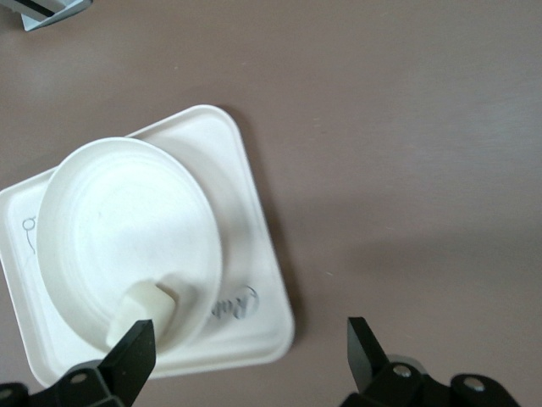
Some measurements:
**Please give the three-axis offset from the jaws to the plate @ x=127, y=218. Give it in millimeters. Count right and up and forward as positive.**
[-123, 31, 145]

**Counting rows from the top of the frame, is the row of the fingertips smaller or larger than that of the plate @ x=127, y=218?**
larger

